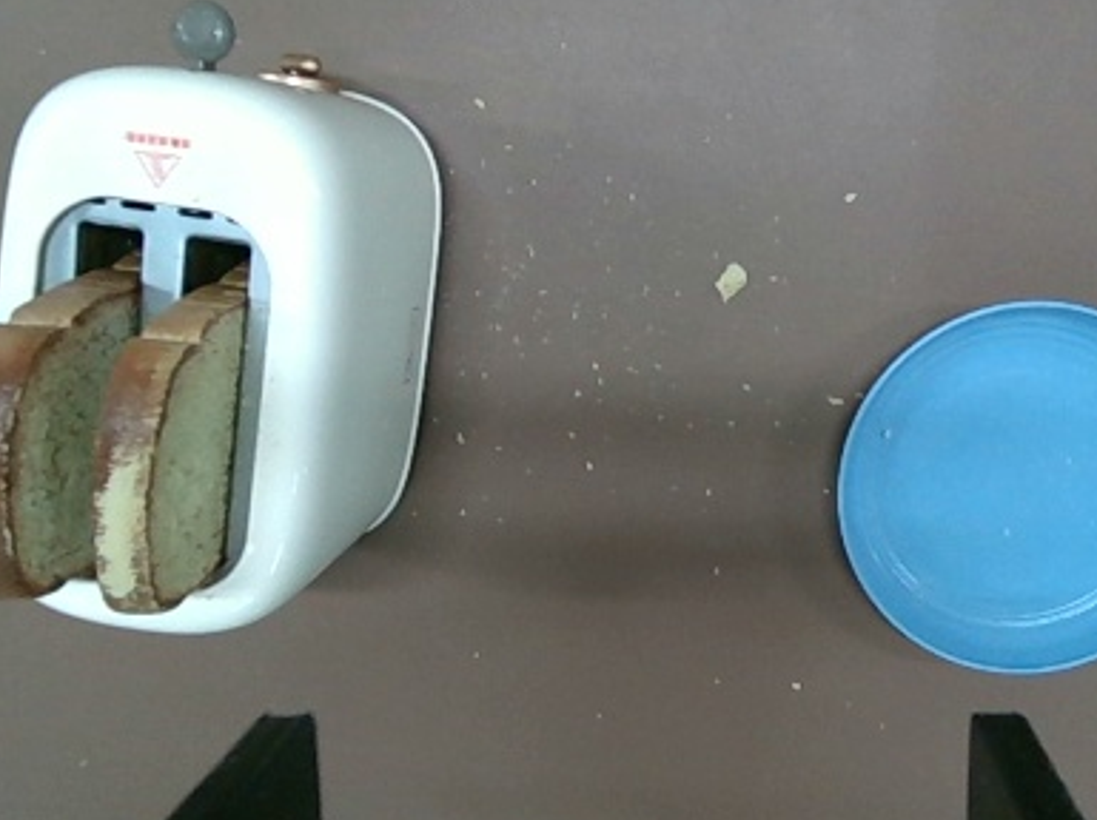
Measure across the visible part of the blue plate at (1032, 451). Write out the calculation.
Real size ≈ 19.7 cm
Opposite edges: (1028, 303), (1028, 670)
Size in pixels = 670 - 303 = 367 px
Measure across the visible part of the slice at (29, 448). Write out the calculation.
Real size ≈ 10.8 cm
Opposite edges: (2, 595), (61, 285)
Size in pixels = √((61 - 2)² + (595 - 285)²) = 316 px
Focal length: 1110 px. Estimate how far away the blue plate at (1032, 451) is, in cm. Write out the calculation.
Distance = focal length × real size / size in pixels = 1110 × 19.7 / 367 = 59.6 cm
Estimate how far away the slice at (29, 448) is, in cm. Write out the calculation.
Distance = focal length × real size / size in pixels = 1110 × 10.8 / 316 = 37.9 cm
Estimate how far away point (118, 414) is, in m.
0.35
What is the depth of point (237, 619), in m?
0.44
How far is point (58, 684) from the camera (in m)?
0.61
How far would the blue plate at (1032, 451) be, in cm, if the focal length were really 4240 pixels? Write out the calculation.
Distance = focal length × real size / size in pixels = 4240 × 19.7 / 367 = 227.6 cm
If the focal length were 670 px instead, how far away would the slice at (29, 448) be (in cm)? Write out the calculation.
Distance = focal length × real size / size in pixels = 670 × 10.8 / 316 = 22.9 cm
